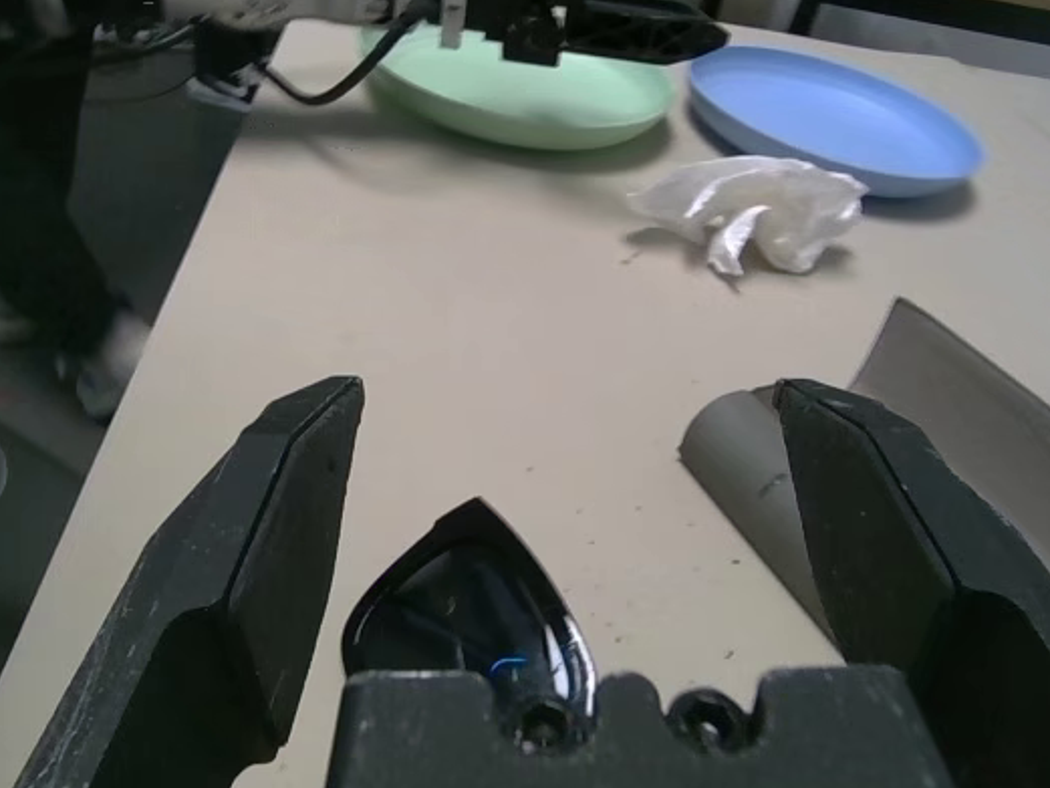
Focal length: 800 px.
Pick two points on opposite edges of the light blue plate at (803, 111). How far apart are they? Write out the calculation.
True size ≈ 18.2 cm
Edges: (689, 74), (976, 168)
Apparent size = √((976 − 689)² + (168 − 74)²) = 302 px
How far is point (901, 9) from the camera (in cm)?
115.2
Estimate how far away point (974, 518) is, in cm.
8.5
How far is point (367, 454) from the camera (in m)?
0.237
